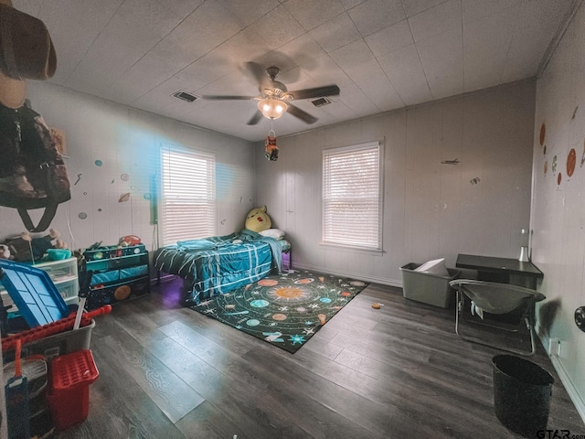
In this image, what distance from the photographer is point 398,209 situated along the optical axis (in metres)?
3.45

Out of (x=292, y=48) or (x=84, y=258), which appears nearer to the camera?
(x=292, y=48)

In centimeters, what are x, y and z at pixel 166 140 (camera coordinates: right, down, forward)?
(-195, -123, 366)

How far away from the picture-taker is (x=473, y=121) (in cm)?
288

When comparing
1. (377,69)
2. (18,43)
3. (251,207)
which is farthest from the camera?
(251,207)

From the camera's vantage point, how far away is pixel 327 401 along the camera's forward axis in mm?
1488

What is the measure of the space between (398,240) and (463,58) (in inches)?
87.6

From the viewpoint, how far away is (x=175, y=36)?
1898 mm

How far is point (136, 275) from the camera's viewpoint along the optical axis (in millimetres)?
3098

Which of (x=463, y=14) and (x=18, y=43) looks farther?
(x=463, y=14)

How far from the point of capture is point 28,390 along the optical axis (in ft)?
3.82

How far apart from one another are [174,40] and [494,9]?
2403 millimetres

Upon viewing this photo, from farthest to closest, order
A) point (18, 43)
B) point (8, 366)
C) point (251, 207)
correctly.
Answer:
1. point (251, 207)
2. point (8, 366)
3. point (18, 43)

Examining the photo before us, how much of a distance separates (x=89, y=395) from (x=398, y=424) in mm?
1856

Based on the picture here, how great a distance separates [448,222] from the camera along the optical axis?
3078mm

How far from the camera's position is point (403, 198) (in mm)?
3400

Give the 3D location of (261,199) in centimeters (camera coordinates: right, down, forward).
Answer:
(-66, -42, 506)

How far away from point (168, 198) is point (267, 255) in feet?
5.95

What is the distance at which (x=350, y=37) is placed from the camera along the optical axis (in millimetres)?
1908

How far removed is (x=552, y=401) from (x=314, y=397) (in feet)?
4.93

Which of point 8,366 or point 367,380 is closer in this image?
point 8,366

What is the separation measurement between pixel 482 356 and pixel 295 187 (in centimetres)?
345

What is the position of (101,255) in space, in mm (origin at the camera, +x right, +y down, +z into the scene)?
(-2279, 432, 2816)
